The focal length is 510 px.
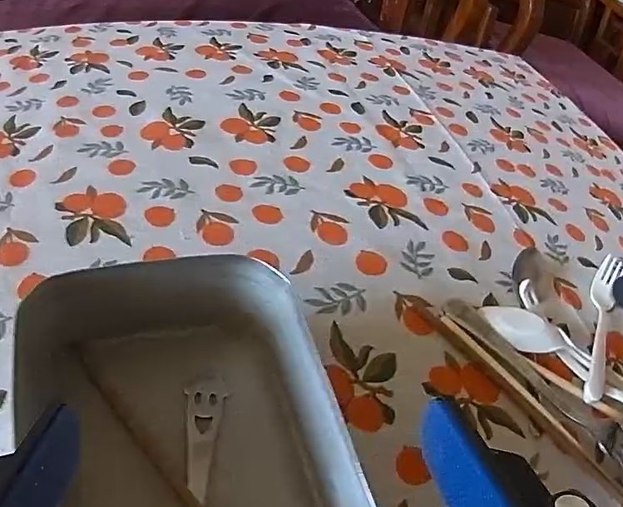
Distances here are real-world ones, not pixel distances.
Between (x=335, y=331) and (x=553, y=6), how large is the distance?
1.53m

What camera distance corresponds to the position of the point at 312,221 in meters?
0.35

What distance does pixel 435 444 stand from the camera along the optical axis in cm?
11.1

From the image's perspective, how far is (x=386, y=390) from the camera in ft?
0.86

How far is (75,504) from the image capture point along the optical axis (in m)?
0.18

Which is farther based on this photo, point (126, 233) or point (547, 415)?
point (126, 233)

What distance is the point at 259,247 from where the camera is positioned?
0.32 meters

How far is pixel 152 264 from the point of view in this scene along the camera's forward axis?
0.729 ft

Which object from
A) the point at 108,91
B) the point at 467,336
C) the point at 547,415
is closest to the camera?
the point at 547,415

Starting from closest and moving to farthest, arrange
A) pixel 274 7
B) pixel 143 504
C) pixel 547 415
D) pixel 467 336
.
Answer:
1. pixel 143 504
2. pixel 547 415
3. pixel 467 336
4. pixel 274 7

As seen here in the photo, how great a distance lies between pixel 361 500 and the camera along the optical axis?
16.8cm

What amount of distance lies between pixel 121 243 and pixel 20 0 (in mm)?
954

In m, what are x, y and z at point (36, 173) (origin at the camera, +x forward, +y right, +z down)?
(0.330, -0.198, -0.060)

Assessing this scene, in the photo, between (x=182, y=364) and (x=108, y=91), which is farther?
(x=108, y=91)

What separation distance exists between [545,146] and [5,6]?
105.1 centimetres

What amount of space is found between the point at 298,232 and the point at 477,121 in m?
0.29

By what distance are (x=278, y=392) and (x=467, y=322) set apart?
0.412 ft

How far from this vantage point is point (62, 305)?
0.21 metres

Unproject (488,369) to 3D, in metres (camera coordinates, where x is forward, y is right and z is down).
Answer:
(0.280, 0.104, 0.066)

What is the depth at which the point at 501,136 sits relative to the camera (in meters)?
0.51

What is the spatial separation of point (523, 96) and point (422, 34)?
0.36 meters

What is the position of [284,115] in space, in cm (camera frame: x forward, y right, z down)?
(44.2, -2.3, -12.2)
